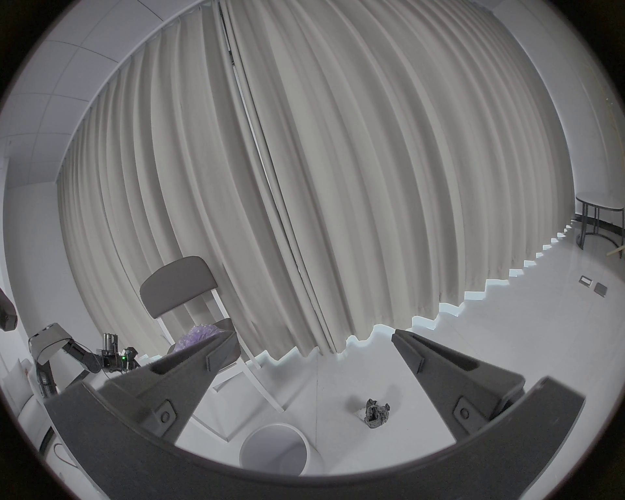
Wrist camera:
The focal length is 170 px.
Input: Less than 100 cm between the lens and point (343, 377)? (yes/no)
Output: yes
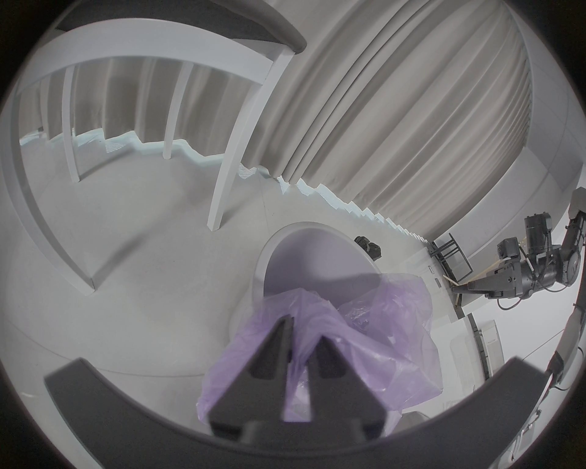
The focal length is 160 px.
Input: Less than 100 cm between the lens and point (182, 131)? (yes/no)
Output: yes
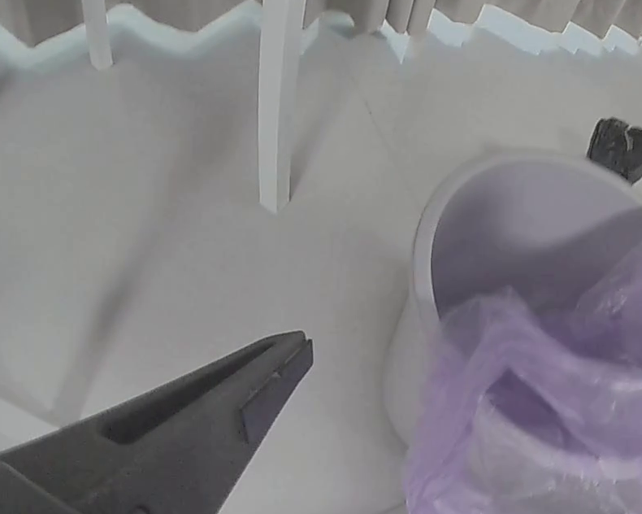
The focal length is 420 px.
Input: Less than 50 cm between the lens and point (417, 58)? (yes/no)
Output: no
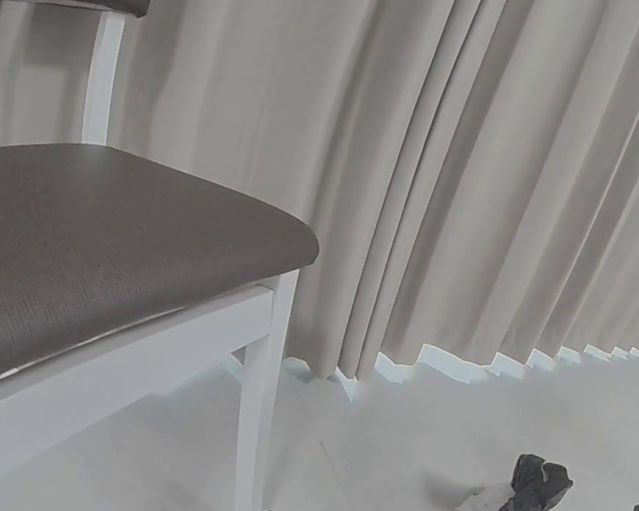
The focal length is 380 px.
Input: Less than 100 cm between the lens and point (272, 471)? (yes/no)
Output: yes
